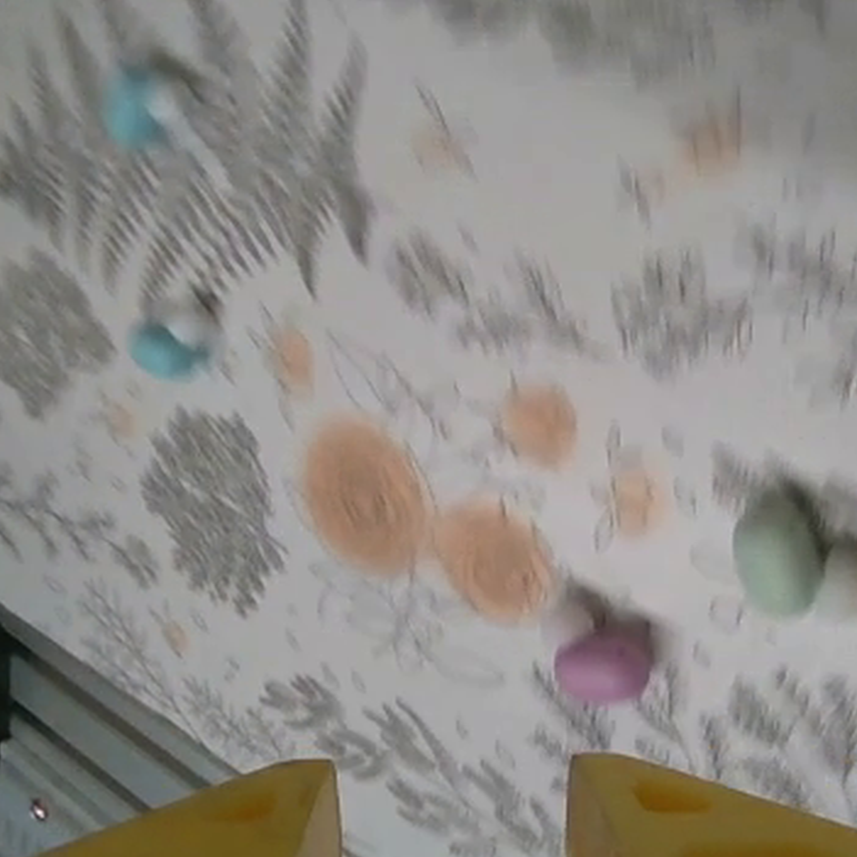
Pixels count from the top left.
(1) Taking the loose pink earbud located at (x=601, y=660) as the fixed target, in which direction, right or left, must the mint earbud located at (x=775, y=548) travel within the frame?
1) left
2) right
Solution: 1
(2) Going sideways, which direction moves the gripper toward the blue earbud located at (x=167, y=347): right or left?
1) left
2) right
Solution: 1
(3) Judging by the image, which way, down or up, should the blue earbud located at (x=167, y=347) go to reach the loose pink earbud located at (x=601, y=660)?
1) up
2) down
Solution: 2
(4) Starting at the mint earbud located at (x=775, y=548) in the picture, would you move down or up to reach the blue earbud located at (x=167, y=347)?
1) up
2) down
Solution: 1
